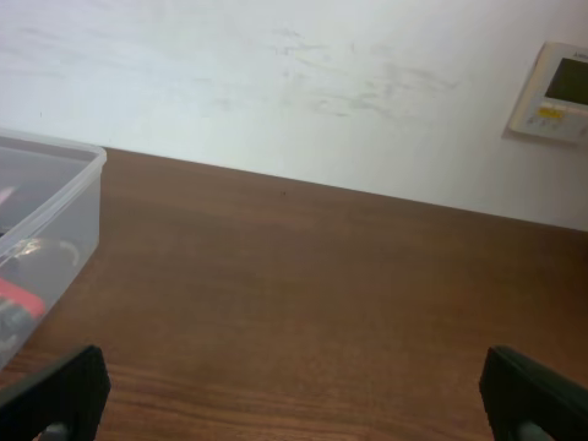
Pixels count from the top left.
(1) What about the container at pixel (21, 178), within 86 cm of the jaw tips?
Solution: yes
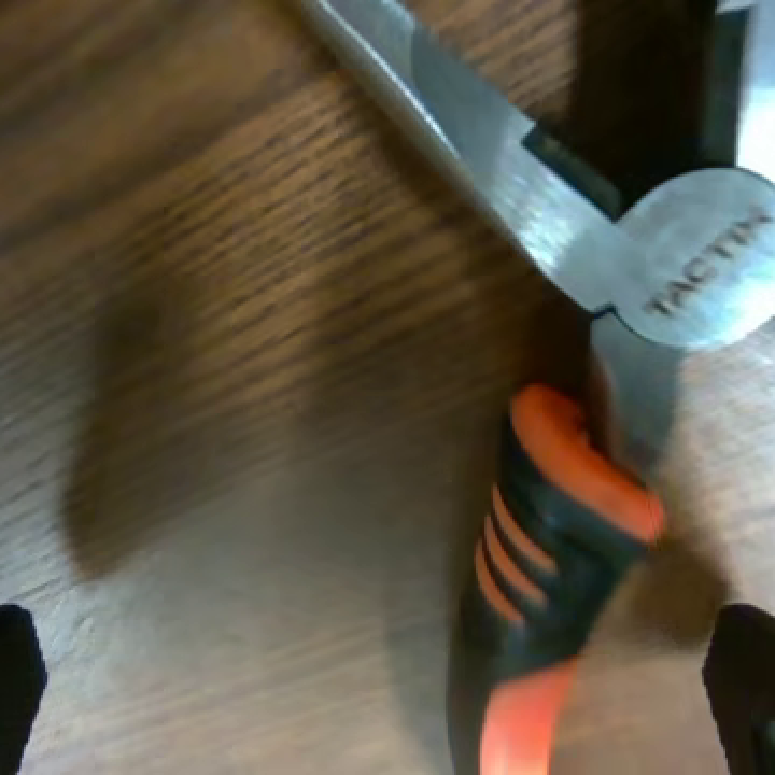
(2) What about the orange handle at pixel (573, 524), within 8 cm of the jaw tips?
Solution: yes
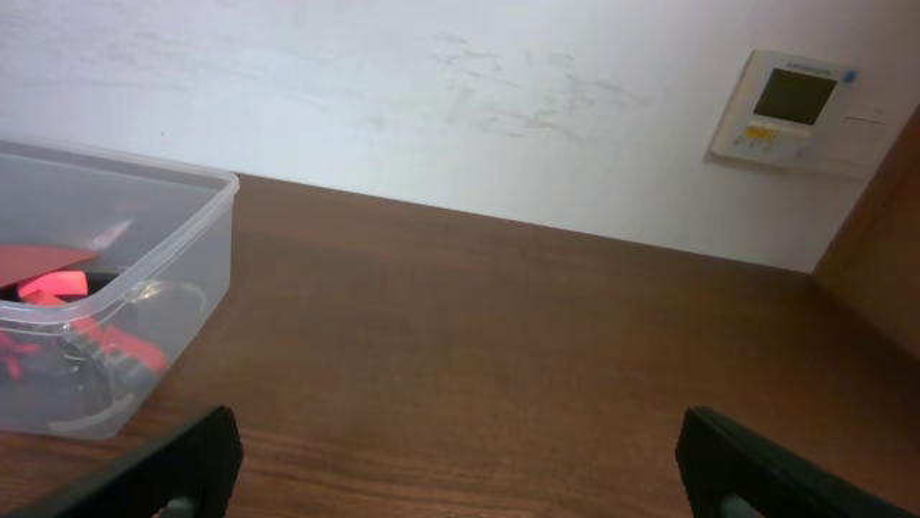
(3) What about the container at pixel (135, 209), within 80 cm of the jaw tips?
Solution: yes
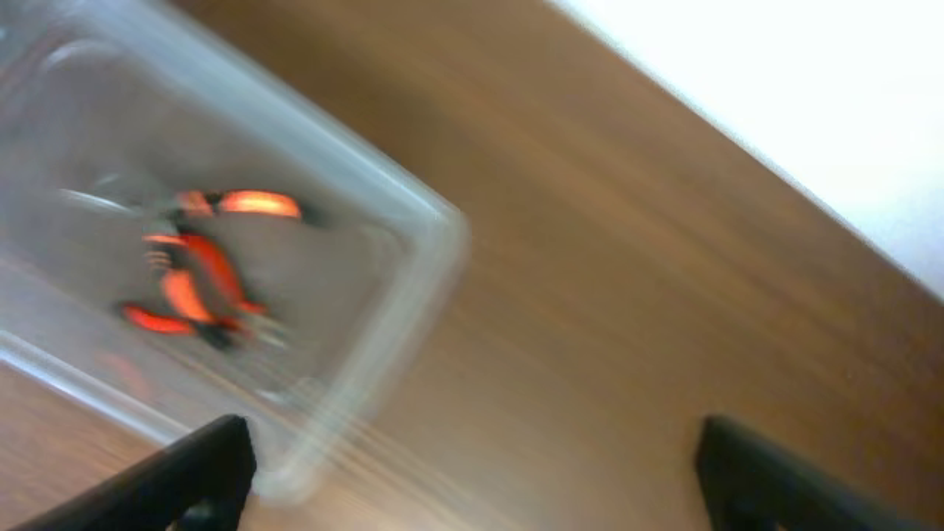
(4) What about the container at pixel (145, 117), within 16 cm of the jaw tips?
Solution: no
